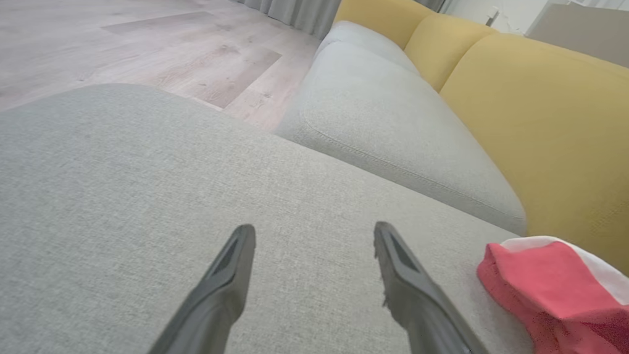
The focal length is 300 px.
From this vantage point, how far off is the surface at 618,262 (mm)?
About 556 millimeters from the camera.

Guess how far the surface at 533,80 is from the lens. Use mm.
Maybe 891 millimeters.

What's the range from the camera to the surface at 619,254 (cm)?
54.9 centimeters from the camera.

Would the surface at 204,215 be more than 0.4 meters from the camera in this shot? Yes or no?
no

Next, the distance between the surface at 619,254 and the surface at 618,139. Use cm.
Roughly 22.1 centimeters.

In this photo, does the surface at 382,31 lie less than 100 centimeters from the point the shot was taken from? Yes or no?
no

